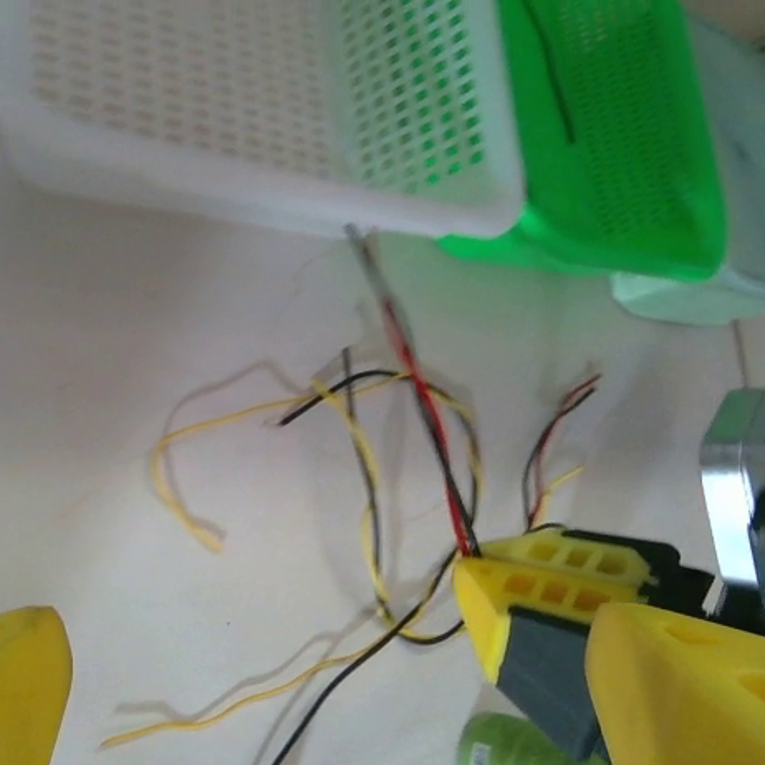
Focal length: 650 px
Q1. in the photo, does the small label have to go down or up to get to the white basket seen at (295, 115)?
A1. up

Q2. Direction check: does moving the small label to the white basket seen at (295, 115) mean going left or right in the image?
A2. left

